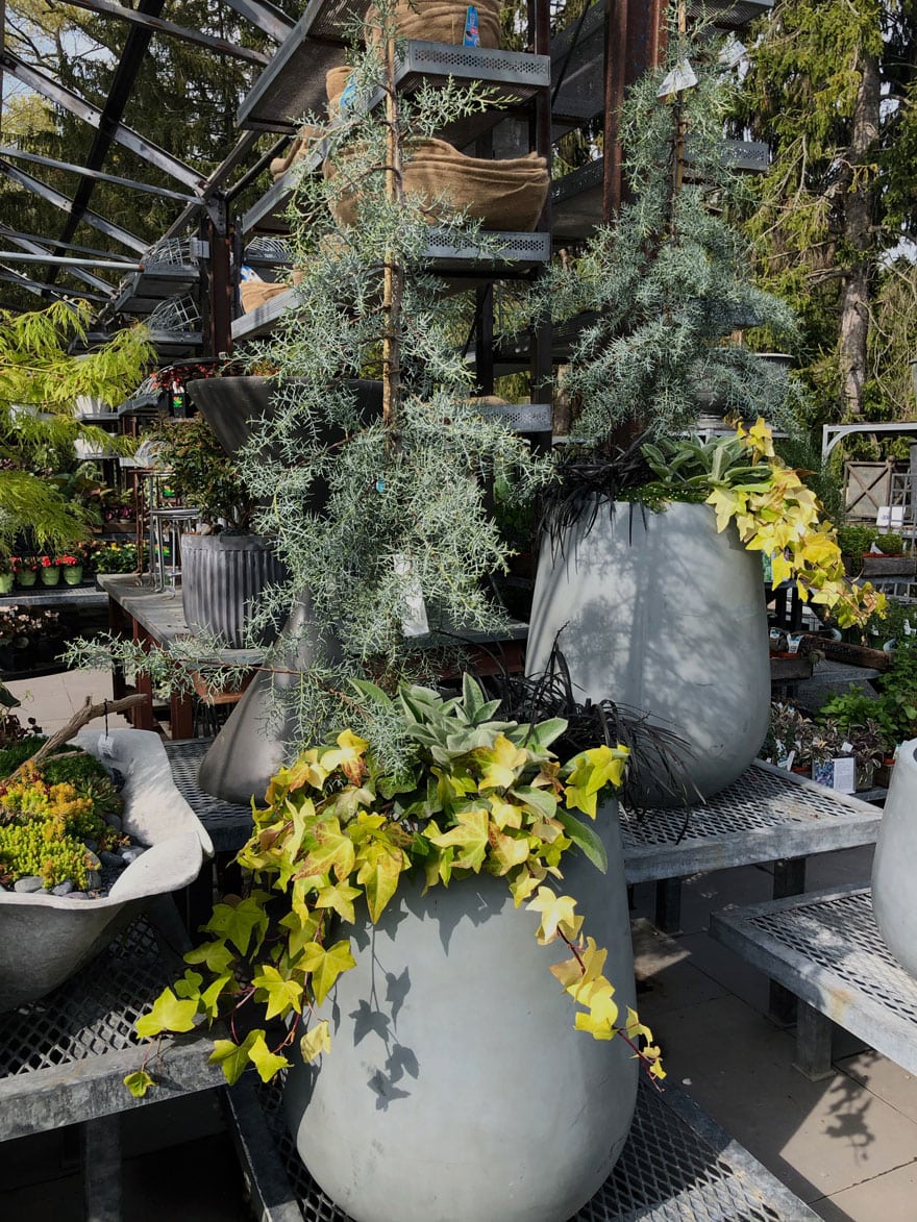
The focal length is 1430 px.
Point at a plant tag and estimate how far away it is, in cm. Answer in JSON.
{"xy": [413, 600], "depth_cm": 210.6}
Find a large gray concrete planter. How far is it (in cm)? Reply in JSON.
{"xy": [663, 630], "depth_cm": 262.5}
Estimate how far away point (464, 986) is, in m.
1.96
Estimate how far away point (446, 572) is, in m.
2.07
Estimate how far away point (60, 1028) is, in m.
2.15
